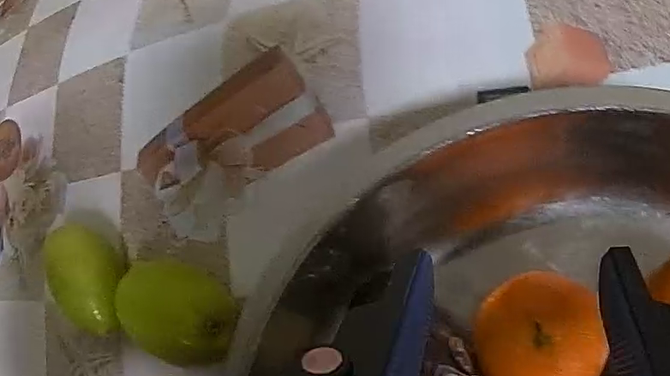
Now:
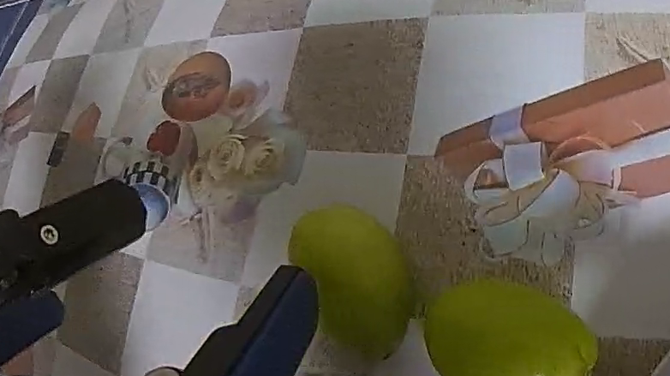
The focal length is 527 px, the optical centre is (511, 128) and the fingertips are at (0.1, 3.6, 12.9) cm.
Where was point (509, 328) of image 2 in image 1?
[151, 295]
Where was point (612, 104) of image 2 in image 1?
[242, 95]
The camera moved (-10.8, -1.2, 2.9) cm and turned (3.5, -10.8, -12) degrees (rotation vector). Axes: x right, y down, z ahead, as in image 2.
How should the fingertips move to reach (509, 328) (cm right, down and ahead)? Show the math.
Same point in image 1: (151, 295)
Lens distortion: too large to triangulate
Estimated depth ≈ 13.8 cm
Right of the camera ≈ -0.1 cm
Down from the camera ≈ 5.5 cm
From the fingertips = (right, down, depth) − fingertips = (-0.1, 5.5, 13.8) − (0.1, 3.6, 12.9) = (-0.2, 1.9, 0.9) cm
Between the fingers? no
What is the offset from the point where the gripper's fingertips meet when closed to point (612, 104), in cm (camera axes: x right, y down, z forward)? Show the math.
Same point in image 1: (242, 95)
Lens distortion: too large to triangulate
Estimated depth ≈ 19.4 cm
Right of the camera = (x − centre x) × depth / focal length = (612 − 511) × 19.4 / 527 = 3.7 cm
Down from the camera = (y − centre y) × depth / focal length = (104 − 128) × 19.4 / 527 = -0.9 cm
From the fingertips = (right, down, depth) − fingertips = (3.7, -0.9, 19.4) − (0.1, 3.6, 12.9) = (3.6, -4.5, 6.5) cm
Between the fingers? no
